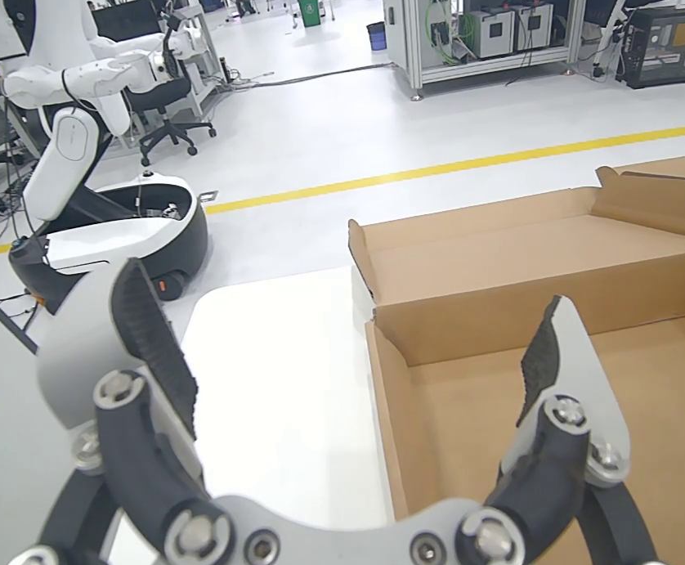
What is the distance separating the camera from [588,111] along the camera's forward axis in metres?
2.19

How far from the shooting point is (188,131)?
3092 millimetres

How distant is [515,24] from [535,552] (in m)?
3.19

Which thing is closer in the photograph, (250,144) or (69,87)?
(69,87)

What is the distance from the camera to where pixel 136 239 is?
139.7 cm

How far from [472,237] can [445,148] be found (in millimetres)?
1826

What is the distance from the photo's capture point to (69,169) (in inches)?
52.29

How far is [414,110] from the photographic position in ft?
8.56

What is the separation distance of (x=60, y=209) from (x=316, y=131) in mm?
1700

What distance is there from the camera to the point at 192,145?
8.914 feet

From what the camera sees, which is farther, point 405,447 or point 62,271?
point 62,271

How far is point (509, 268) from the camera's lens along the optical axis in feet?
1.18

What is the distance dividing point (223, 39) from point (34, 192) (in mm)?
4946

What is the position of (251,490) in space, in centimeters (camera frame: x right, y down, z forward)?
(-7.2, 16.4, 30.8)

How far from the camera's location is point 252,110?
3.23 metres

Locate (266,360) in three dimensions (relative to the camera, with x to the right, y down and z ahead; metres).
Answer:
(-0.079, 0.081, 0.405)

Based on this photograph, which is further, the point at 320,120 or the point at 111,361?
the point at 320,120
